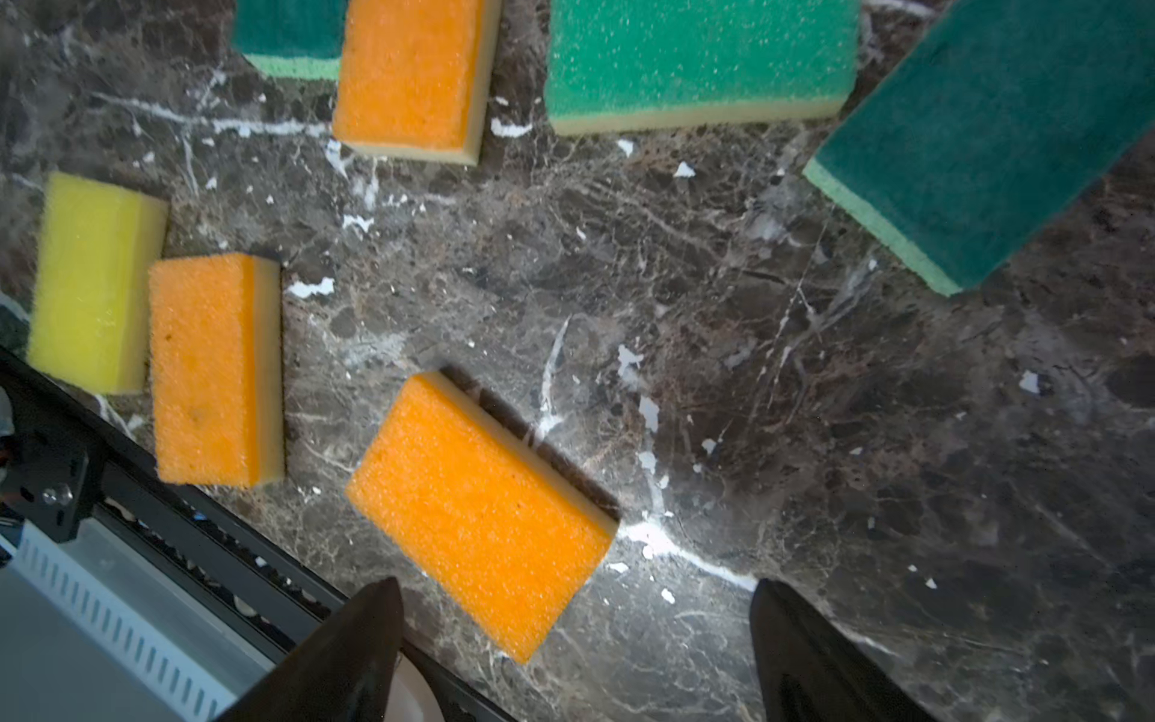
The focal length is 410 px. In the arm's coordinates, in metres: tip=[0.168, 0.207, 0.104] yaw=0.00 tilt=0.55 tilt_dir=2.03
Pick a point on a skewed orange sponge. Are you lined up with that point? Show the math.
Skewed orange sponge: pixel (475, 507)
Going straight down, the gripper lands at: (623, 493)
Error right in the image: about -0.063 m
Error up in the image: about -0.004 m
Image right, in the arm's axes = (cos(yaw), sin(yaw)) = (cos(0.00), sin(0.00)) = (1.000, 0.000)
Image up, in the arm's axes = (-sin(yaw), cos(yaw)) = (0.000, 1.000)
Move = error right * image right + error up * image up = -0.063 * (1.000, 0.000) + (-0.004) * (0.000, 1.000) = (-0.063, -0.004) m
Target = tip + move = (0.168, 0.207) + (-0.063, -0.004) = (0.105, 0.203) m
Distance to move = sqrt((-0.063)^2 + (-0.004)^2) = 0.063 m
Lined up (within 0.02 m)? 0.063 >= 0.02, so no
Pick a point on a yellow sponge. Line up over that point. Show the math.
Yellow sponge: pixel (102, 234)
Going straight down, the gripper lands at: (623, 493)
Error right in the image: about -0.300 m
Error up in the image: about 0.132 m
Image right, in the arm's axes = (cos(yaw), sin(yaw)) = (cos(0.00), sin(0.00)) = (1.000, 0.000)
Image up, in the arm's axes = (-sin(yaw), cos(yaw)) = (0.000, 1.000)
Move = error right * image right + error up * image up = -0.300 * (1.000, 0.000) + 0.132 * (0.000, 1.000) = (-0.300, 0.132) m
Target = tip + move = (0.168, 0.207) + (-0.300, 0.132) = (-0.132, 0.339) m
Distance to move = sqrt((-0.300)^2 + 0.132^2) = 0.328 m
Lined up already (within 0.02 m)? 0.328 >= 0.02, so no
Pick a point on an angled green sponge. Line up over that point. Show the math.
Angled green sponge: pixel (651, 64)
Going straight down, the gripper lands at: (623, 493)
Error right in the image: about 0.017 m
Error up in the image: about 0.165 m
Image right, in the arm's axes = (cos(yaw), sin(yaw)) = (cos(0.00), sin(0.00)) = (1.000, 0.000)
Image up, in the arm's axes = (-sin(yaw), cos(yaw)) = (0.000, 1.000)
Move = error right * image right + error up * image up = 0.017 * (1.000, 0.000) + 0.165 * (0.000, 1.000) = (0.017, 0.165) m
Target = tip + move = (0.168, 0.207) + (0.017, 0.165) = (0.185, 0.372) m
Distance to move = sqrt(0.017^2 + 0.165^2) = 0.166 m
Lined up already (within 0.02 m)? 0.166 >= 0.02, so no
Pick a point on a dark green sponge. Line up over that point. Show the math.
Dark green sponge: pixel (1016, 101)
Going straight down, the gripper lands at: (623, 493)
Error right in the image: about 0.133 m
Error up in the image: about 0.133 m
Image right, in the arm's axes = (cos(yaw), sin(yaw)) = (cos(0.00), sin(0.00)) = (1.000, 0.000)
Image up, in the arm's axes = (-sin(yaw), cos(yaw)) = (0.000, 1.000)
Move = error right * image right + error up * image up = 0.133 * (1.000, 0.000) + 0.133 * (0.000, 1.000) = (0.133, 0.133) m
Target = tip + move = (0.168, 0.207) + (0.133, 0.133) = (0.301, 0.340) m
Distance to move = sqrt(0.133^2 + 0.133^2) = 0.188 m
Lined up already (within 0.02 m)? 0.188 >= 0.02, so no
